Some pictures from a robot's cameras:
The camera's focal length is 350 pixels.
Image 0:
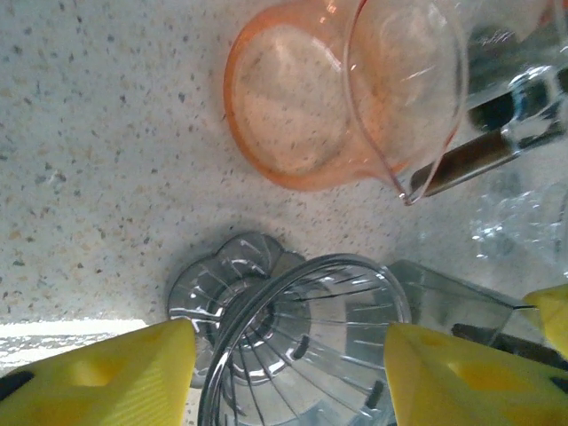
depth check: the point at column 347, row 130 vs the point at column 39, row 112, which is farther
The point at column 347, row 130 is the farther one.

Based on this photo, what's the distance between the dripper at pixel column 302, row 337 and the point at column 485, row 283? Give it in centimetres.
Best guess: 24.9 cm.

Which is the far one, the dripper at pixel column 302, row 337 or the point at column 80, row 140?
My answer is the dripper at pixel column 302, row 337.

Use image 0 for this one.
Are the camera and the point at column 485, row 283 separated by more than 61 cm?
No

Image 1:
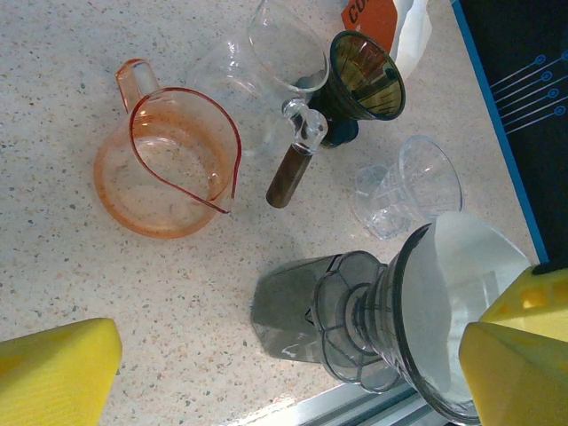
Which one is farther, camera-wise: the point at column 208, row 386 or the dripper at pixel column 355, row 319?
It would be the point at column 208, row 386.

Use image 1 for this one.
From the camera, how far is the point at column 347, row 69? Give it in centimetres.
The camera is 40.0 cm from the point at column 347, row 69.

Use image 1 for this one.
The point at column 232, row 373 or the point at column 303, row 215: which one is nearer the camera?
The point at column 232, row 373 sits closer.

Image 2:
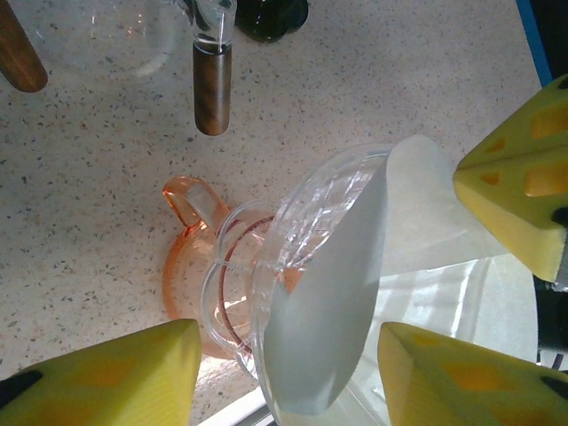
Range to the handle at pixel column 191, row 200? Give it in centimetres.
Its depth is about 17.8 cm.

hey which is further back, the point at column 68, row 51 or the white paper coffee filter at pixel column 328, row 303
Probably the point at column 68, row 51.

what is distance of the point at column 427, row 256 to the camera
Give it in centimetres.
The camera is 14.0 cm from the point at column 427, row 256.

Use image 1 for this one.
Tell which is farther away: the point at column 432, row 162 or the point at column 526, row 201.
I think the point at column 526, row 201.

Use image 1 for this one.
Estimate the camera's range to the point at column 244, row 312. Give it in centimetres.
The point at column 244, row 312 sits about 30.6 cm away.

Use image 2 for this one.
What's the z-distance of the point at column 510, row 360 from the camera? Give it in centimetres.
Its depth is about 6.8 cm.

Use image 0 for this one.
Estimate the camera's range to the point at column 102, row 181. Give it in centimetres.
Somewhere near 16.0 cm.

